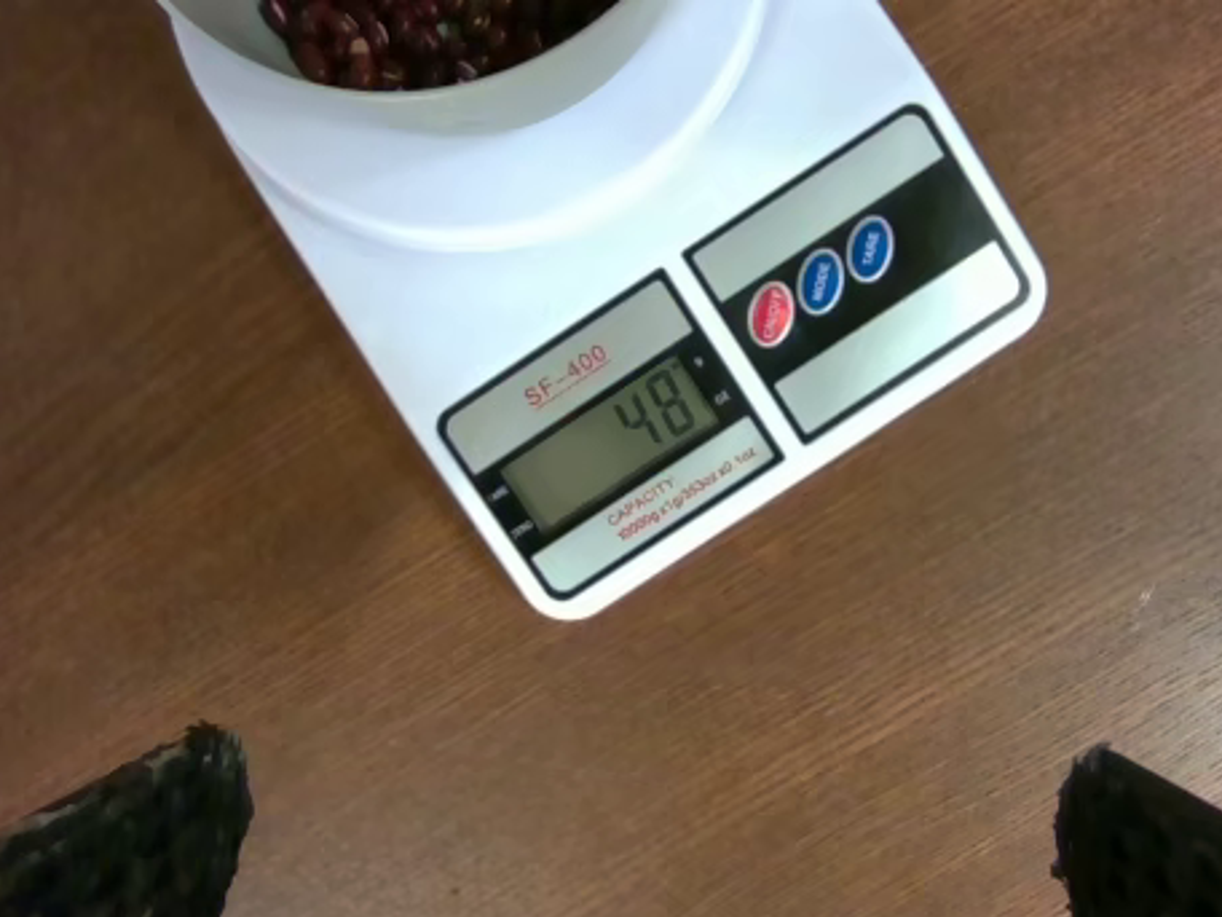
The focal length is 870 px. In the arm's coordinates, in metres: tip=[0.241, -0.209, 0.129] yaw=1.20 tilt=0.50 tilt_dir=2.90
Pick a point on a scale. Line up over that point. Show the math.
Scale: pixel (657, 285)
Spot straight below the gripper: (701, 635)
Gap right in the picture: about -0.010 m
Gap up in the picture: about 0.087 m
Picture right, in the arm's axes = (cos(yaw), sin(yaw)) = (cos(1.20), sin(1.20)) = (0.362, 0.932)
Picture up, in the arm's axes = (-sin(yaw), cos(yaw)) = (-0.932, 0.362)
Move = gap right * picture right + gap up * picture up = -0.010 * (0.362, 0.932) + 0.087 * (-0.932, 0.362) = (-0.085, 0.022) m
New position = tip + move = (0.241, -0.209) + (-0.085, 0.022) = (0.156, -0.187) m
Distance to move = sqrt((-0.085)^2 + 0.022^2) = 0.088 m
Lined up before moving (within 0.02 m)? 0.088 >= 0.02, so no
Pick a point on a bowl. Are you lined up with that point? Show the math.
Bowl: pixel (515, 97)
Spot straight below the gripper: (701, 635)
Gap right in the picture: about -0.035 m
Gap up in the picture: about 0.113 m
Picture right, in the arm's axes = (cos(yaw), sin(yaw)) = (cos(1.20), sin(1.20)) = (0.362, 0.932)
Picture up, in the arm's axes = (-sin(yaw), cos(yaw)) = (-0.932, 0.362)
Move = gap right * picture right + gap up * picture up = -0.035 * (0.362, 0.932) + 0.113 * (-0.932, 0.362) = (-0.118, 0.008) m
New position = tip + move = (0.241, -0.209) + (-0.118, 0.008) = (0.123, -0.201) m
Distance to move = sqrt((-0.118)^2 + 0.008^2) = 0.118 m
Lined up (within 0.02 m)? 0.118 >= 0.02, so no
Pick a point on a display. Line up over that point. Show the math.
Display: pixel (652, 416)
Spot straight below the gripper: (701, 635)
Gap right in the picture: about -0.012 m
Gap up in the picture: about 0.055 m
Picture right, in the arm's axes = (cos(yaw), sin(yaw)) = (cos(1.20), sin(1.20)) = (0.362, 0.932)
Picture up, in the arm's axes = (-sin(yaw), cos(yaw)) = (-0.932, 0.362)
Move = gap right * picture right + gap up * picture up = -0.012 * (0.362, 0.932) + 0.055 * (-0.932, 0.362) = (-0.056, 0.009) m
New position = tip + move = (0.241, -0.209) + (-0.056, 0.009) = (0.185, -0.200) m
Distance to move = sqrt((-0.056)^2 + 0.009^2) = 0.057 m
Lined up before moving (within 0.02 m)? 0.057 >= 0.02, so no
